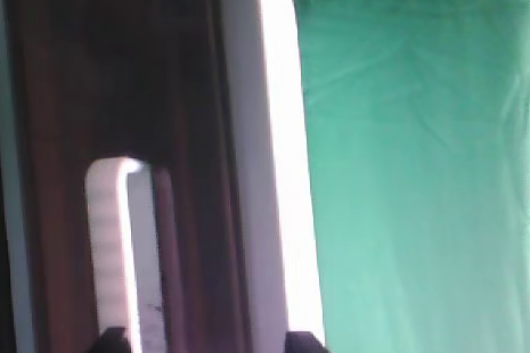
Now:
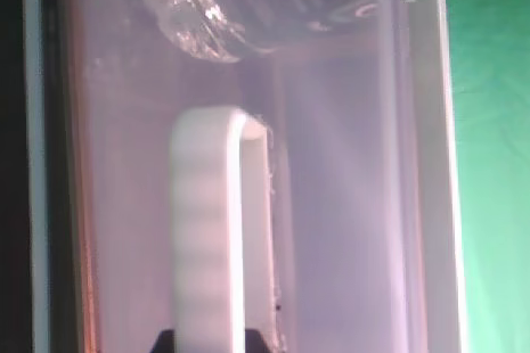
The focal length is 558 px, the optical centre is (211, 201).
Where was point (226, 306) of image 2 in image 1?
moved
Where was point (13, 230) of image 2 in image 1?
out of view
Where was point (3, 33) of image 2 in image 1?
out of view
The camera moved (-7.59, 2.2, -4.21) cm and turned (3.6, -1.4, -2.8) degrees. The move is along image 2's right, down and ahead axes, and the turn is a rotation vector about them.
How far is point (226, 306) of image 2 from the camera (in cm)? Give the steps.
In image 1: it moved, so can't triangulate
Depth by eye ≈ 9.7 cm
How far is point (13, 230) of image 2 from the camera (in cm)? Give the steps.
In image 1: out of view, so can't triangulate
Depth by eye ≈ 28.9 cm
